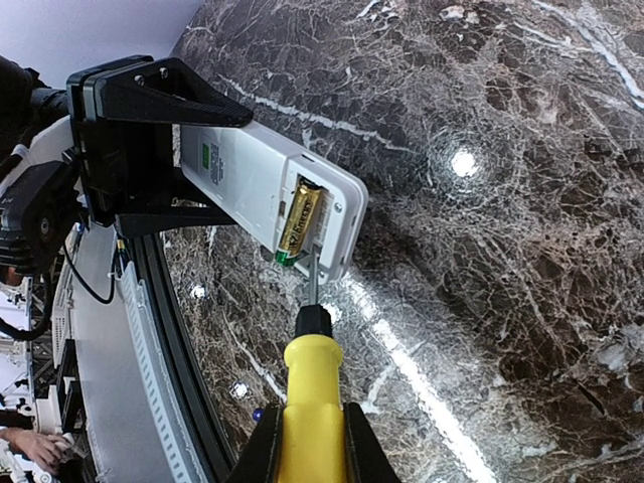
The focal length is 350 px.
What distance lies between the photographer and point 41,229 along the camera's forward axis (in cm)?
11.8

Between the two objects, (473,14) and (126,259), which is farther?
(126,259)

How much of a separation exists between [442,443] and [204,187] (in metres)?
0.191

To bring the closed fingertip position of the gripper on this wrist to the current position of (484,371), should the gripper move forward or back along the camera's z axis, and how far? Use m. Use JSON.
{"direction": "forward", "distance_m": 0.039}

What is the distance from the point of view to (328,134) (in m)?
0.220

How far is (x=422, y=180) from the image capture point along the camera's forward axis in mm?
170

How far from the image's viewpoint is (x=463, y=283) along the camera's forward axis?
14.7 centimetres

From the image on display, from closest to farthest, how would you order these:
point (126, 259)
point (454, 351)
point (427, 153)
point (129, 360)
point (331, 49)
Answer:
point (454, 351), point (427, 153), point (331, 49), point (129, 360), point (126, 259)

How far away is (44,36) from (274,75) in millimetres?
503

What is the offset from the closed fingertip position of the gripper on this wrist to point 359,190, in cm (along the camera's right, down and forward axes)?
(1.8, -7.2, 4.0)

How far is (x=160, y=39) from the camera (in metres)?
0.503

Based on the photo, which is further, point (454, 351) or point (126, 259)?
point (126, 259)

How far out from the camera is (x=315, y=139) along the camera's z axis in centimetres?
22.8

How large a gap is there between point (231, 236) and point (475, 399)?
0.210 m

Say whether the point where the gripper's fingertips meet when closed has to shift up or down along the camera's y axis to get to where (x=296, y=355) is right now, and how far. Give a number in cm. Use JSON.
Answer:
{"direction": "up", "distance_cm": 1.7}

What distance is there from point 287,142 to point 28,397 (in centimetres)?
369.9

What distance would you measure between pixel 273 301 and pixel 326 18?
8.96 inches

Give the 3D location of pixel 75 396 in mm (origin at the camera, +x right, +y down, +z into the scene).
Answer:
(-521, 340, 584)

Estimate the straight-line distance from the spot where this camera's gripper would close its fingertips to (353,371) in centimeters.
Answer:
8.9

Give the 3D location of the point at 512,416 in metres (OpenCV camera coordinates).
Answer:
(0.086, 0.075, 0.119)

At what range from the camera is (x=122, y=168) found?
180mm

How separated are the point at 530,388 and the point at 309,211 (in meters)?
0.124

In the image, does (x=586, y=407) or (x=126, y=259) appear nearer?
(x=586, y=407)

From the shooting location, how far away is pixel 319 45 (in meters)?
0.243

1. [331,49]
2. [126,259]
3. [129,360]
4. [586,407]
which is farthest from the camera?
[126,259]

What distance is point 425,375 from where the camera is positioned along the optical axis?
0.151 meters

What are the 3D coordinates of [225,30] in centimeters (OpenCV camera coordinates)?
(-11.0, -26.9, 37.3)
